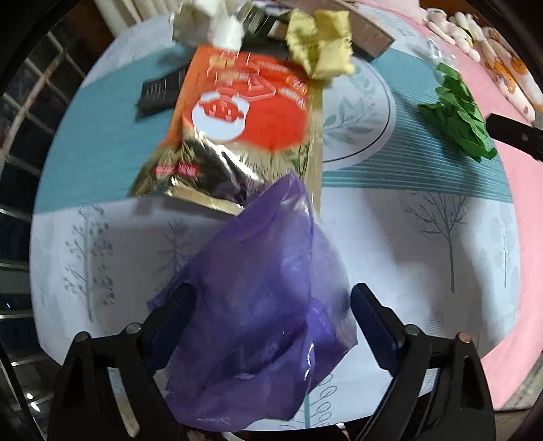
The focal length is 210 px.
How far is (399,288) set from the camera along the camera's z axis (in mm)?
121

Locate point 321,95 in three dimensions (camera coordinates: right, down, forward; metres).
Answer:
(0.044, -0.113, 0.148)

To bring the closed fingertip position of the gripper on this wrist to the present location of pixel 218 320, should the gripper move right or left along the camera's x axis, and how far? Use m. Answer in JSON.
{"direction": "left", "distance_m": 0.023}

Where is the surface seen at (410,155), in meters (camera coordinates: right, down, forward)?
(0.118, -0.062, 0.139)

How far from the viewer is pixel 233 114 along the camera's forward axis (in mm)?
108

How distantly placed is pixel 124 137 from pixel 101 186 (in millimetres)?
51

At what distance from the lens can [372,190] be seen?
134 mm

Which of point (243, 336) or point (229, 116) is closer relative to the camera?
point (243, 336)

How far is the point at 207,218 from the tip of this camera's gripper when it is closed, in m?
0.06

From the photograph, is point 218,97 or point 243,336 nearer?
point 243,336

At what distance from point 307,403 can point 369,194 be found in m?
0.15

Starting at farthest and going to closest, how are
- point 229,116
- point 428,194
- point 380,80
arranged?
point 380,80 → point 428,194 → point 229,116

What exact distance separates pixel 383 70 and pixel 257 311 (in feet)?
0.86

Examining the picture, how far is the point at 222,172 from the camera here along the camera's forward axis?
10.4 cm

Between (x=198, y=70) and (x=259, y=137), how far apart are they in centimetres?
8.9

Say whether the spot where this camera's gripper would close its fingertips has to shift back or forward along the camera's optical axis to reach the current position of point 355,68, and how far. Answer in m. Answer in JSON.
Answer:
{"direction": "forward", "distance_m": 0.028}

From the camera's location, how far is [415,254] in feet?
0.41

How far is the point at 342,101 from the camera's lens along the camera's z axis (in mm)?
148

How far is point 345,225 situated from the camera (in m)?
0.13

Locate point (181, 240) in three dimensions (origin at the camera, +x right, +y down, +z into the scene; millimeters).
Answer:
(-59, 8, 131)

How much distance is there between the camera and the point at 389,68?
0.16 metres

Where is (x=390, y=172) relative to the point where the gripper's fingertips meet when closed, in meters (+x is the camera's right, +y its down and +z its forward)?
(0.091, -0.078, 0.006)

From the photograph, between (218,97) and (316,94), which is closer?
(218,97)

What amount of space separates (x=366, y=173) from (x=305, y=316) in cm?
11.0

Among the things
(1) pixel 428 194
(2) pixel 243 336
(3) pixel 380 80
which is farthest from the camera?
(3) pixel 380 80

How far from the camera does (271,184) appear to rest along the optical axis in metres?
0.12

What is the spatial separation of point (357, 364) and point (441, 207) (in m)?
0.14
